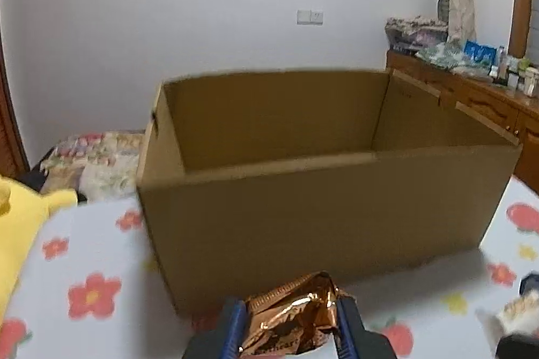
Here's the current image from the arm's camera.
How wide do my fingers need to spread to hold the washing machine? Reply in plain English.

I don't see the washing machine anywhere in the frame.

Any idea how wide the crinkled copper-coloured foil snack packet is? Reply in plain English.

Around 3.2cm across.

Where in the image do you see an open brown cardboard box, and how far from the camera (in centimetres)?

x=331, y=193, 19.8cm

